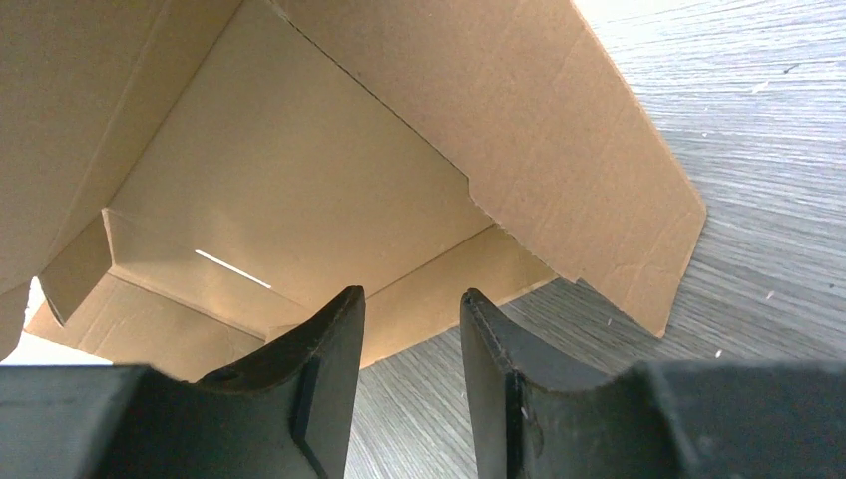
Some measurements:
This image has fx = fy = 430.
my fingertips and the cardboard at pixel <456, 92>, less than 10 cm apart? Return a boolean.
True

